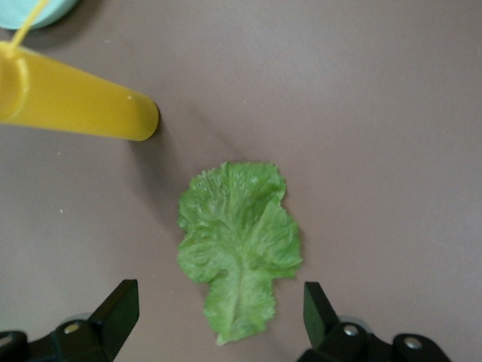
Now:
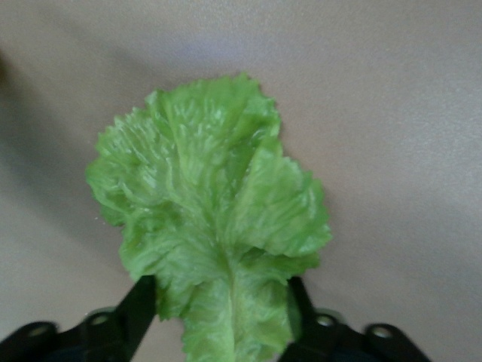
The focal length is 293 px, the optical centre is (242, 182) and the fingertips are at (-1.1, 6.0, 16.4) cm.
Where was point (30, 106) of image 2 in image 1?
[167, 150]
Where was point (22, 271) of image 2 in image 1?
[133, 237]
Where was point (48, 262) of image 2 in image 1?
[145, 235]
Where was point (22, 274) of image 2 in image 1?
[132, 239]
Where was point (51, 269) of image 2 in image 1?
[145, 240]
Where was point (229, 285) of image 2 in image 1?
[239, 278]
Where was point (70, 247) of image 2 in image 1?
[159, 230]
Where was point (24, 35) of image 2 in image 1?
[177, 116]
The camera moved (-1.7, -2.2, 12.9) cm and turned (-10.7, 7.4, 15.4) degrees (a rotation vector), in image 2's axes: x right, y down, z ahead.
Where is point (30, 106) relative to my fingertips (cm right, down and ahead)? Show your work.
In image 1: (167, 150)
Lens distortion: small
Corrected for the turn = (167, 150) rotated by (10.7, -7.4, -15.4) degrees = (108, 119)
Parallax in x = 108 - 30 = 78 px
Pixels from centre = 108 - 242 = -134 px
Depth = (focal length · move right - pixels from centre · move ahead) / parallax = (293 · (-1.7) - (-134) · 12.9) / 78 = (-498.1 - (-1728.6)) / 78 = 1230.5 / 78 = 15.8 cm
Right of the camera ≈ -11.6 cm
Down from the camera ≈ -4.1 cm
Offset = (right, down, depth) - fingertips = (-11.6, -4.1, 15.8) - (-1.1, 6.0, 16.4) = (-10.5, -10.1, -0.6) cm
Would closing now pinch that exact spot? no
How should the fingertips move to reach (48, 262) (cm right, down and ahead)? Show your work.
In image 1: (145, 235)
Lens distortion: small
Corrected for the turn = (145, 235) rotated by (10.7, -7.4, -15.4) degrees = (115, 211)
Parallax in x = 115 - 48 = 67 px
Pixels from centre = 115 - 242 = -127 px
Depth = (focal length · move right - pixels from centre · move ahead) / parallax = (293 · (-1.7) - (-127) · 12.9) / 67 = (-498.1 - (-1638.3)) / 67 = 1140.2 / 67 = 17.0 cm
Right of the camera ≈ -11.4 cm
Down from the camera ≈ 4.7 cm
Offset = (right, down, depth) - fingertips = (-11.4, 4.7, 17.0) - (-1.1, 6.0, 16.4) = (-10.3, -1.3, 0.6) cm
Would closing now pinch that exact spot? no
